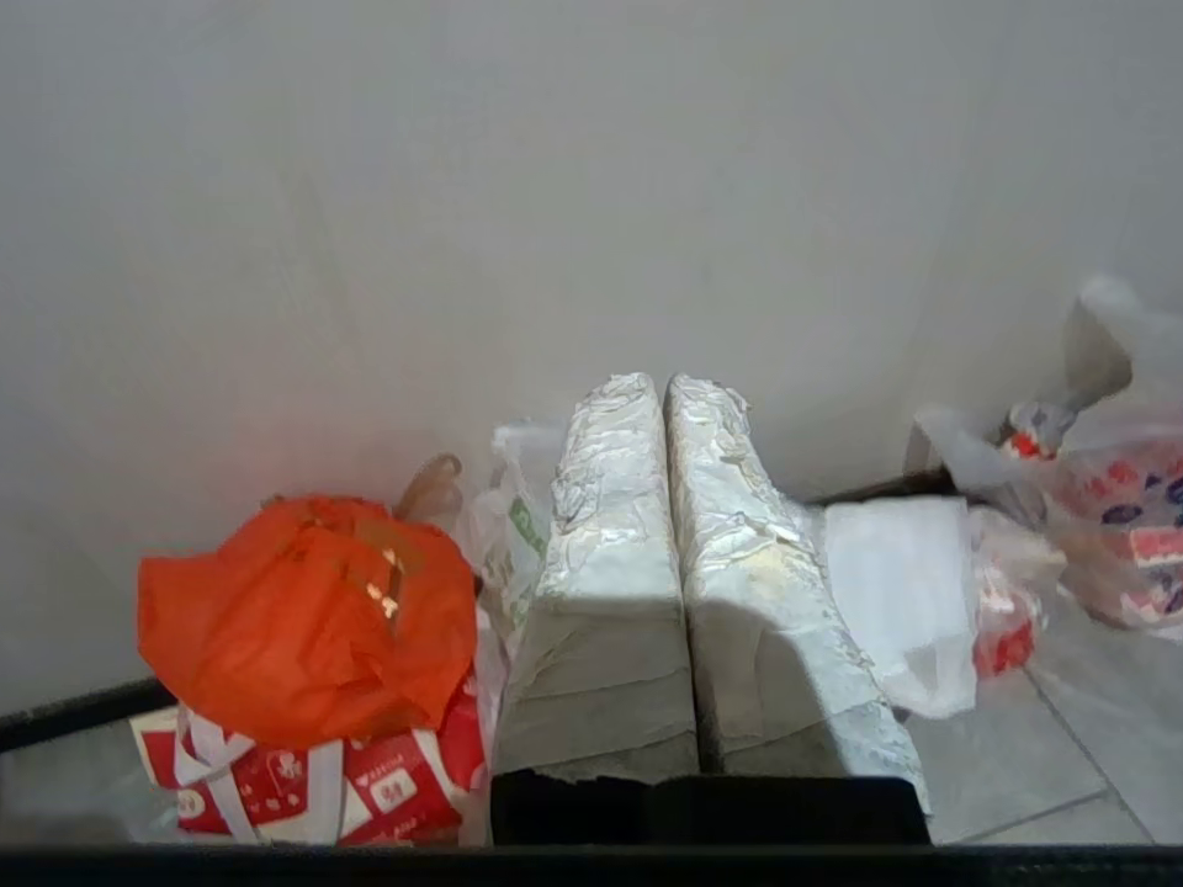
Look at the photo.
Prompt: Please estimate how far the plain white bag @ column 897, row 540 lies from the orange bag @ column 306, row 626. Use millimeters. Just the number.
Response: 536

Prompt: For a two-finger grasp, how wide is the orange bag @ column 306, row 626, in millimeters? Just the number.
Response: 239

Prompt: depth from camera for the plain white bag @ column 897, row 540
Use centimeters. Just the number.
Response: 76

